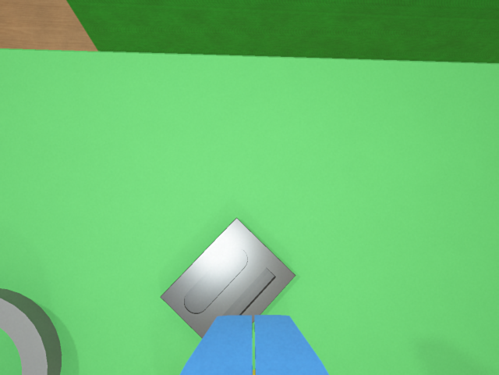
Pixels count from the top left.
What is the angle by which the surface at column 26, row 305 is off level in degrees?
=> Approximately 90 deg.
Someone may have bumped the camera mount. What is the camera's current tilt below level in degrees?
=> Approximately 81 deg.
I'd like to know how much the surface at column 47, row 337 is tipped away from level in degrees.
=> Approximately 90 deg.
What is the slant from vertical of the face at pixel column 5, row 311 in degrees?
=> Approximately 90 deg.
